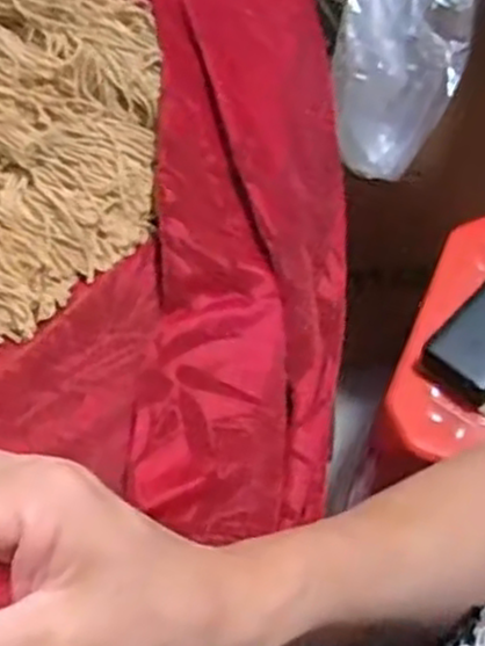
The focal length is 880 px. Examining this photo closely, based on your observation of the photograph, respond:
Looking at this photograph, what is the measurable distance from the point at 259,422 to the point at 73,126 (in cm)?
20.0

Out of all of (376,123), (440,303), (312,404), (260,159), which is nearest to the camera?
(312,404)

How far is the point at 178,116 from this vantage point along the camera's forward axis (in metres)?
0.503

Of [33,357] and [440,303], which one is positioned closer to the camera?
[33,357]

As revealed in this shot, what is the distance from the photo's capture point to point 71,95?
0.500 m

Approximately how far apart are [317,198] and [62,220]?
142 mm

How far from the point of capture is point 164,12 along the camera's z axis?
54.5 centimetres

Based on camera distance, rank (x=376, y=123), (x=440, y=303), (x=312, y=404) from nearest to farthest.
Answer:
(x=312, y=404), (x=376, y=123), (x=440, y=303)

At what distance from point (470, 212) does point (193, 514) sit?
0.748m

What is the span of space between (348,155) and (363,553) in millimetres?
517

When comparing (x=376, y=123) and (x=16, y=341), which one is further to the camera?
(x=376, y=123)

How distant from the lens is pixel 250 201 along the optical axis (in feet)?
1.583

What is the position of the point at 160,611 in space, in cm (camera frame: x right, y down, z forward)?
(-2.5, 8.8, 27.2)

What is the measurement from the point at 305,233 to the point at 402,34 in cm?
37.5

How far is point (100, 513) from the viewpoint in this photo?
27.3 centimetres

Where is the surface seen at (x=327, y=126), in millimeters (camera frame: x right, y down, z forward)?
(52, -119, 528)

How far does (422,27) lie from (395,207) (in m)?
0.304

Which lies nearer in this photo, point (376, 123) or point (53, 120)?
point (53, 120)

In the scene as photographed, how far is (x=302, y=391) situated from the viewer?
17.66 inches

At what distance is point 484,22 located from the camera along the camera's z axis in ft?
2.722

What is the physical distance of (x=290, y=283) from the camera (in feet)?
1.526

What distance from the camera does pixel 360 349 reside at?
1.241m

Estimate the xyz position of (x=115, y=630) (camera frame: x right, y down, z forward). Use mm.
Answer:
(-37, 90, 262)
